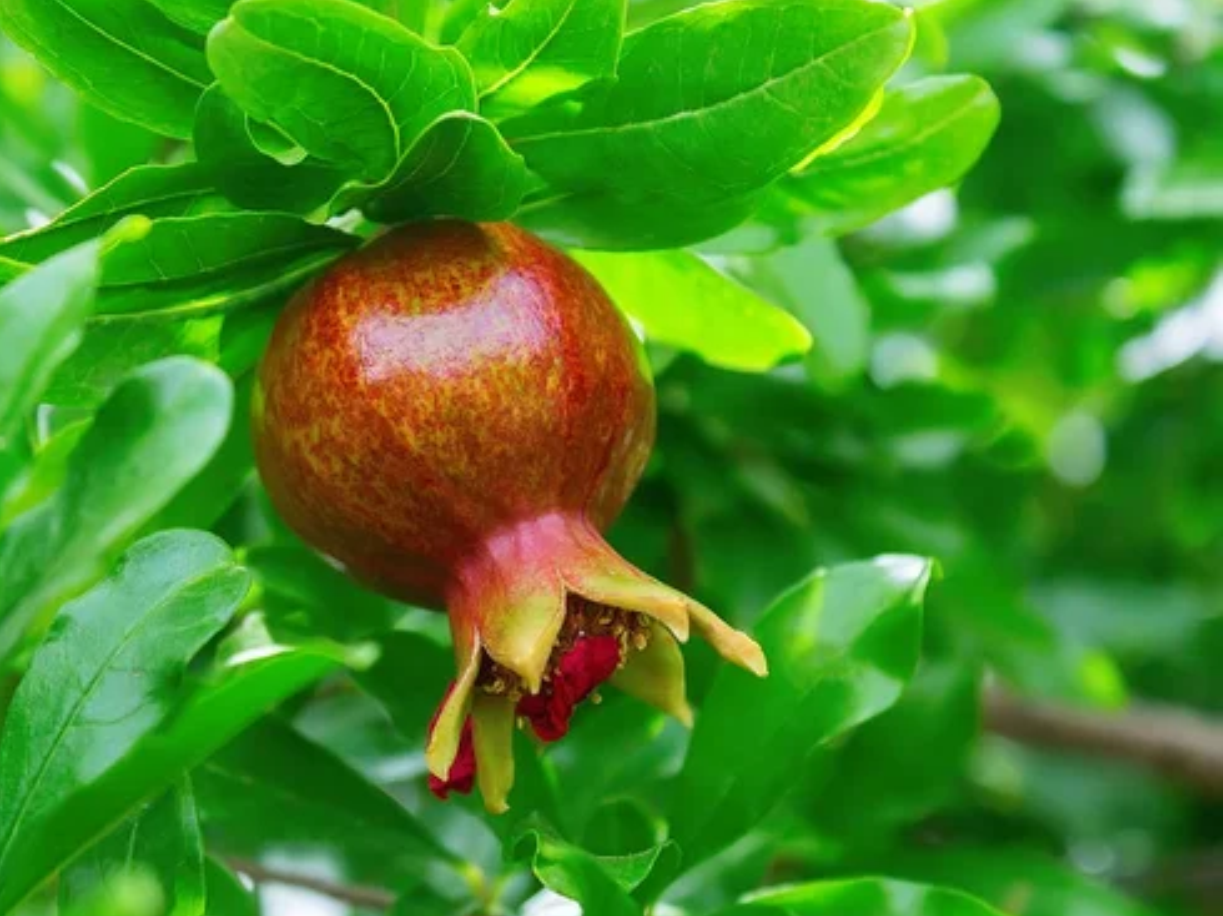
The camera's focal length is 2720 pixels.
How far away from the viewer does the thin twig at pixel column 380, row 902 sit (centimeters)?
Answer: 43.8 centimetres
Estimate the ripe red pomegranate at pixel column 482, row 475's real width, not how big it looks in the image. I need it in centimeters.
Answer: 4.6 centimetres
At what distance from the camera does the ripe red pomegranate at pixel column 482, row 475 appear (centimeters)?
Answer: 33.2 centimetres
